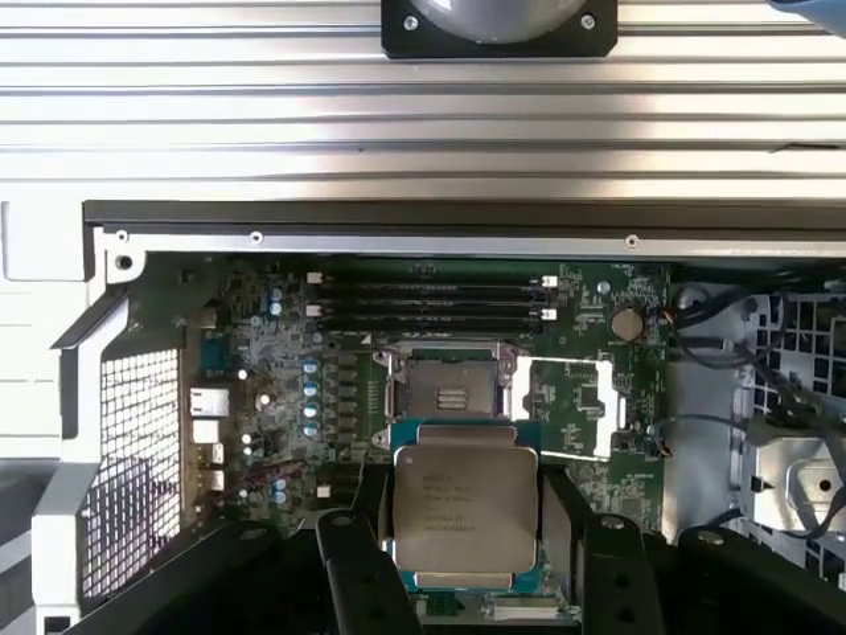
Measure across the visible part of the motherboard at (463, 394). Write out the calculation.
Actual size ~ 28.4 cm
Opposite edges: (228, 394), (664, 394)
Size in the image = 664 - 228 = 436 px
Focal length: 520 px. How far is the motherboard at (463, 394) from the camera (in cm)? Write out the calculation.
Distance = focal length * actual size / size in the image = 520 * 28.4 / 436 = 33.9 cm
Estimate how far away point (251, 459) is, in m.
0.345
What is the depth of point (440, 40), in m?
0.358
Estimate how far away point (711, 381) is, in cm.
36.1
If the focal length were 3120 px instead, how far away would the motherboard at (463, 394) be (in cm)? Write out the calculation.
Distance = focal length * actual size / size in the image = 3120 * 28.4 / 436 = 203.2 cm
